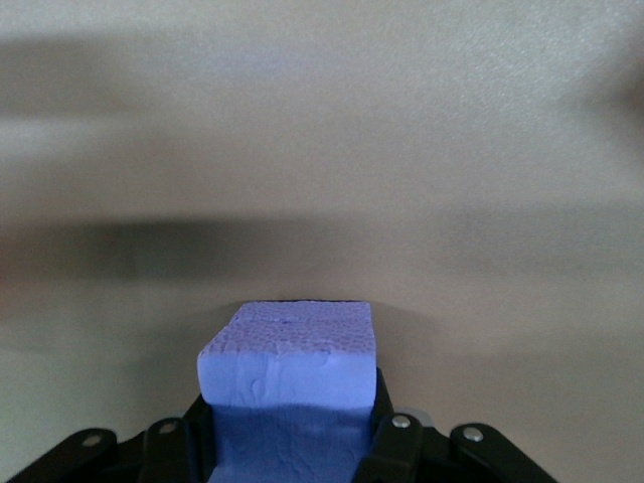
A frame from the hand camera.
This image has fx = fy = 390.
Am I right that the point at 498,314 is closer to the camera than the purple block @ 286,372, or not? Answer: No.
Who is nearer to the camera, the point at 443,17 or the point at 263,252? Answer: The point at 443,17 is nearer.
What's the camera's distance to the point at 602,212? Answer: Close to 15.5 cm.
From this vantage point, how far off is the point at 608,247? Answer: That's 15.8 cm.
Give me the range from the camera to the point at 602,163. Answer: 15.1 cm or so.
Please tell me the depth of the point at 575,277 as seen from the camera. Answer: Roughly 16.3 cm.
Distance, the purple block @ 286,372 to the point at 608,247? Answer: 13.9 cm
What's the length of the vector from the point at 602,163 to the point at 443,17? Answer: Close to 8.4 cm.
